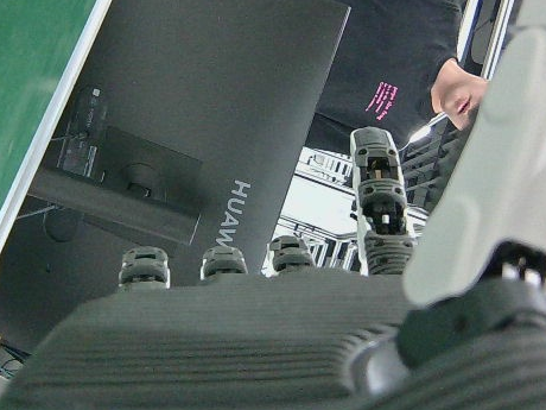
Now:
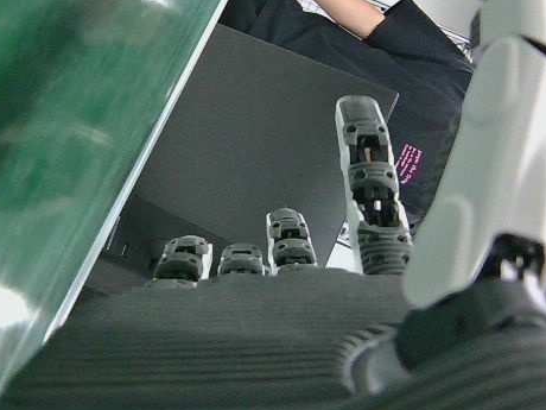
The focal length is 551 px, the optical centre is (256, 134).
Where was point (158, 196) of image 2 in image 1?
[131, 123]
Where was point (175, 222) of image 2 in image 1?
[149, 147]
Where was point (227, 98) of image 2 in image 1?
[189, 23]
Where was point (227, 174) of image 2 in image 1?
[194, 96]
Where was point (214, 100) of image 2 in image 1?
[176, 26]
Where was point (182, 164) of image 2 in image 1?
[151, 91]
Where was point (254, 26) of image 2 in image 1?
out of view
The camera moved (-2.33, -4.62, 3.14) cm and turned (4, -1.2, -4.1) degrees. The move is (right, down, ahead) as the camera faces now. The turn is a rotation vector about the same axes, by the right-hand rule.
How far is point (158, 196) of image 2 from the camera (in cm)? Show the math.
Same point in image 1: (131, 123)
Lens distortion: small
With the camera's turn undone = (131, 123) rotated by (-4, 1.2, 4.1) degrees = (143, 153)
Shift in y = 153 - 196 = -43 px
Pixels from centre = 153 - 134 = 19 px
Depth = (focal length * move down - pixels from centre * move ahead) / shift = (551 * (-4.62) - 19 * 3.14) / (-43) = (-2545.62 - 59.66) / (-43) = -2605.28 / (-43) = 60.6 cm
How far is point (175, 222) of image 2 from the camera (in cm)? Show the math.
Same point in image 1: (149, 147)
Lens distortion: small
With the camera's turn undone = (149, 147) rotated by (-4, 1.2, 4.1) degrees = (159, 178)
Shift in y = 178 - 222 = -44 px
Pixels from centre = 178 - 134 = 44 px
Depth = (focal length * move down - pixels from centre * move ahead) / shift = (551 * (-4.62) - 44 * 3.14) / (-44) = (-2545.62 - 138.16) / (-44) = -2683.78 / (-44) = 61.0 cm
